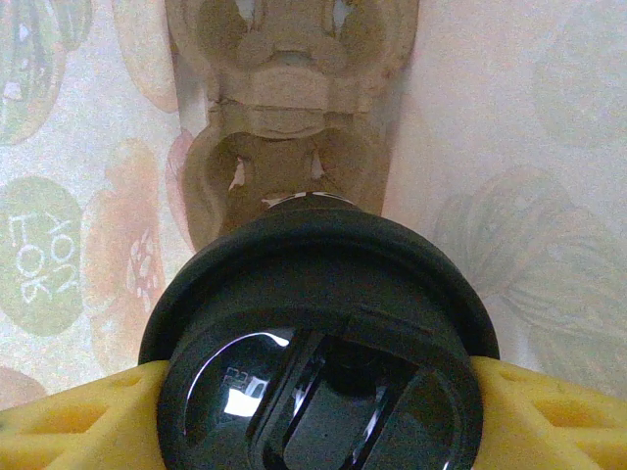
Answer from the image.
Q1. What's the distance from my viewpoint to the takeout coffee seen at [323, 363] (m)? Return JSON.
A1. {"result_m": 0.073}

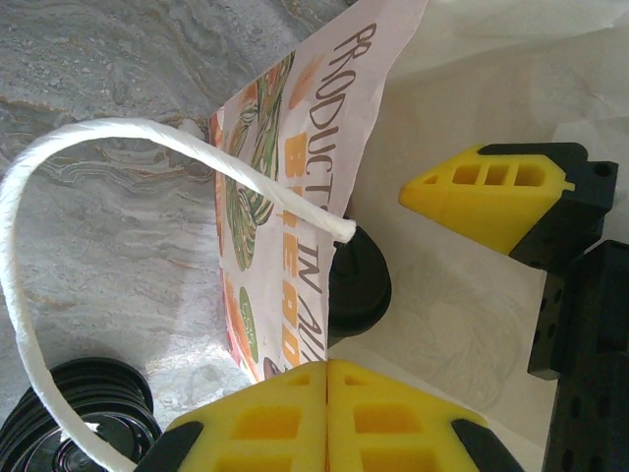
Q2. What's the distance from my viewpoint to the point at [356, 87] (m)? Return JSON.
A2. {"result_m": 0.102}

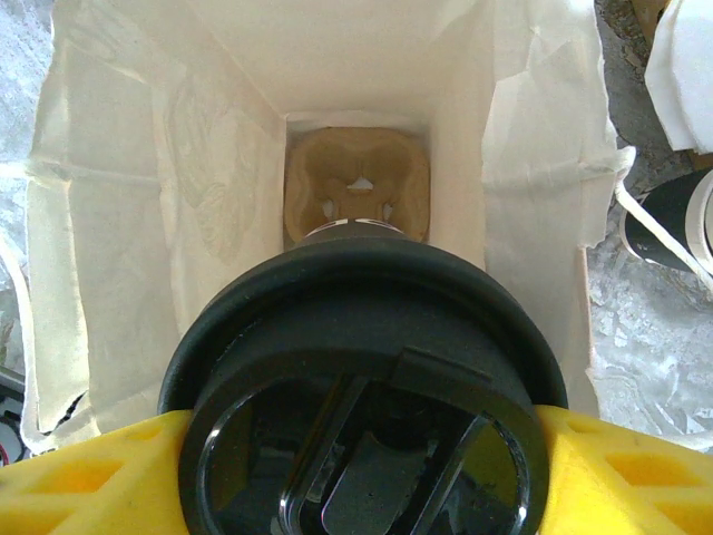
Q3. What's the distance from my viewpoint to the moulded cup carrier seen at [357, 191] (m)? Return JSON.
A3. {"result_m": 0.344}

